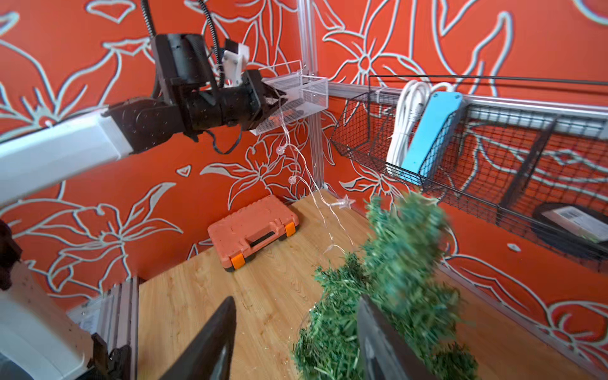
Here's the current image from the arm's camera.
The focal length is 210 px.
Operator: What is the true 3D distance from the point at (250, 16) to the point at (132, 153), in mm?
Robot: Just about 502 millimeters.
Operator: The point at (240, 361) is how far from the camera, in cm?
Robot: Roughly 45.5 centimeters.
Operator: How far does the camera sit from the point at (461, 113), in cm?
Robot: I'd say 37.1 centimeters.
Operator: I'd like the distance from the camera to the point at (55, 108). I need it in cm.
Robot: Roughly 45.1 centimeters from the viewpoint.
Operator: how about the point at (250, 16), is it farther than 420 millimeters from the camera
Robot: Yes
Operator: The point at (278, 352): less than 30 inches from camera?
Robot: Yes
